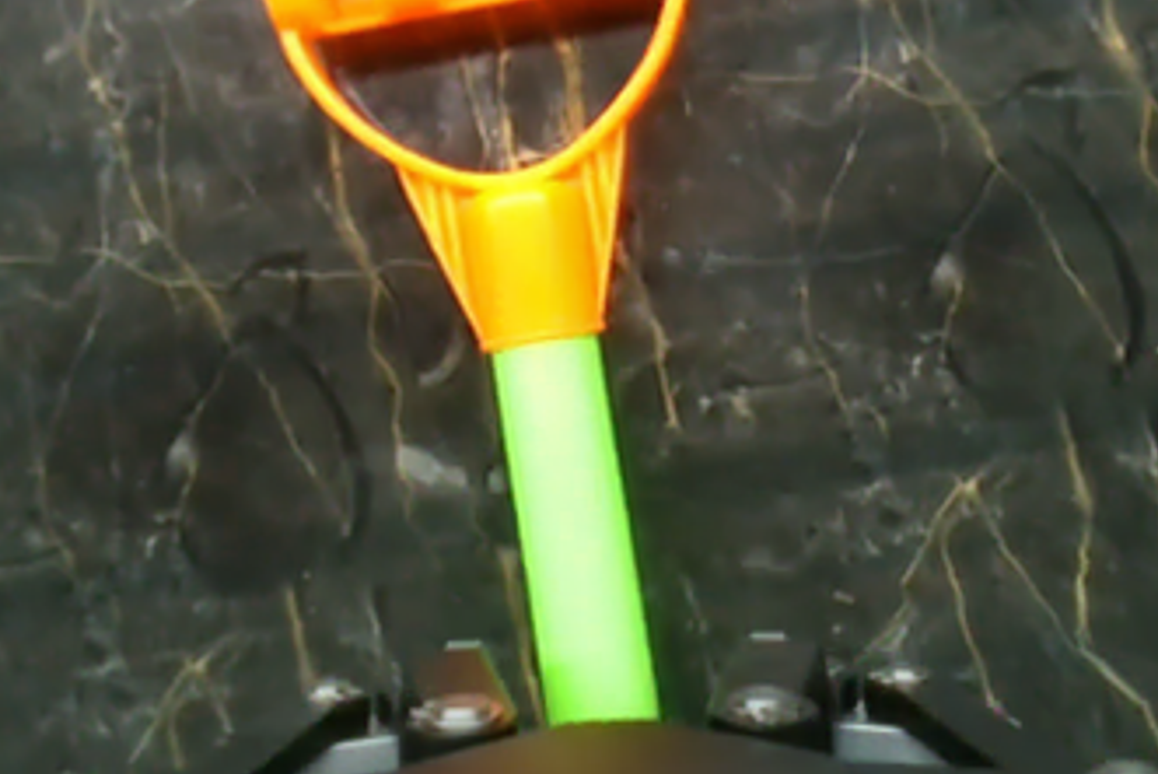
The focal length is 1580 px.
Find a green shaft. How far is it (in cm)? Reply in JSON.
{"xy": [565, 467], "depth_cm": 27.1}
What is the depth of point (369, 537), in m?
0.293
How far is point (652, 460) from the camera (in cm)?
29.2
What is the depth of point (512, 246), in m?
0.275
